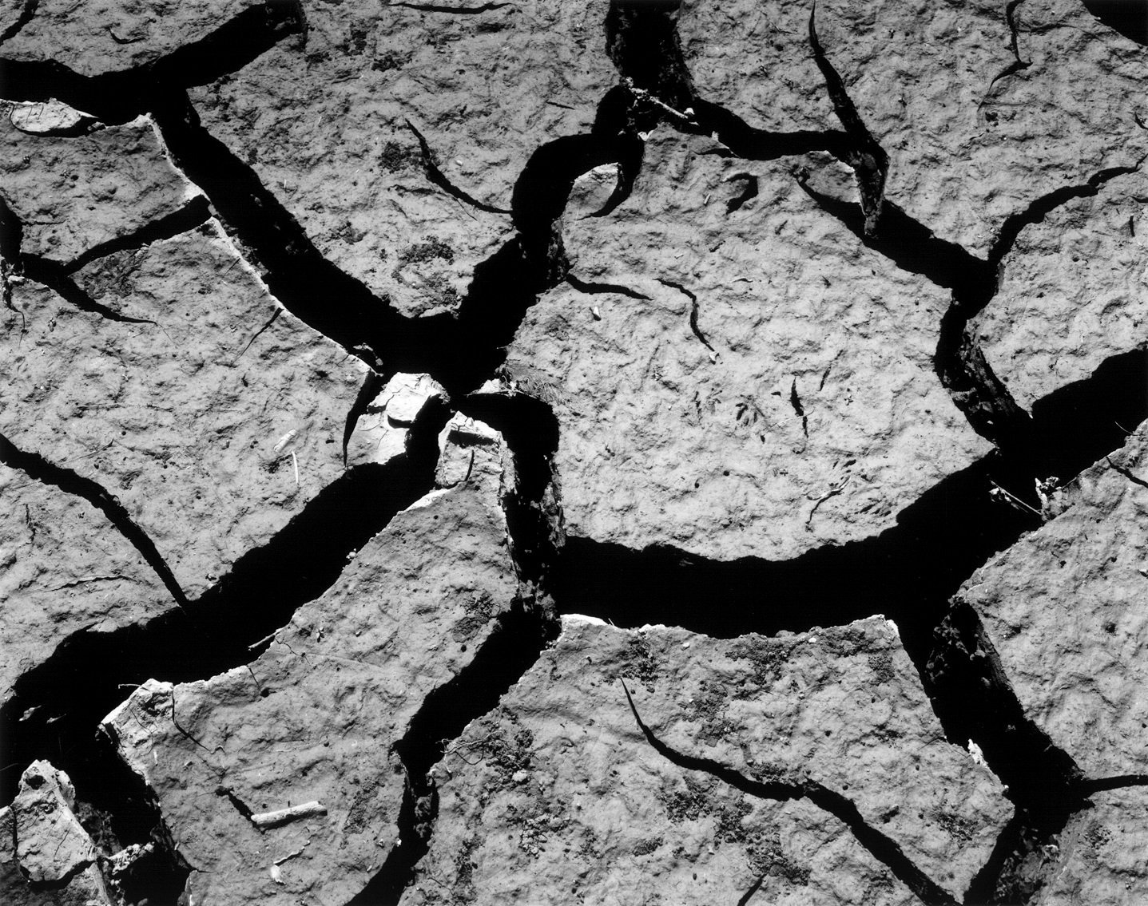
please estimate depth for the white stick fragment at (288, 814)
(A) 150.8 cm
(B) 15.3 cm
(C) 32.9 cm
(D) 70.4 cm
(D)

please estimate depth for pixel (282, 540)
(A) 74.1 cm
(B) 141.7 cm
(A)

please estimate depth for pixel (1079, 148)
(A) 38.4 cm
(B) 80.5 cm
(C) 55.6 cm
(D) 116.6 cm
(B)

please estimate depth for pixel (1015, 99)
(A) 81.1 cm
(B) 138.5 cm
(A)

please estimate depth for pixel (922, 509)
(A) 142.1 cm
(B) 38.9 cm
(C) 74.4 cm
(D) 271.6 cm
(C)

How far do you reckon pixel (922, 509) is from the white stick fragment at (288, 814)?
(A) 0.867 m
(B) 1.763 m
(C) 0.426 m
(C)

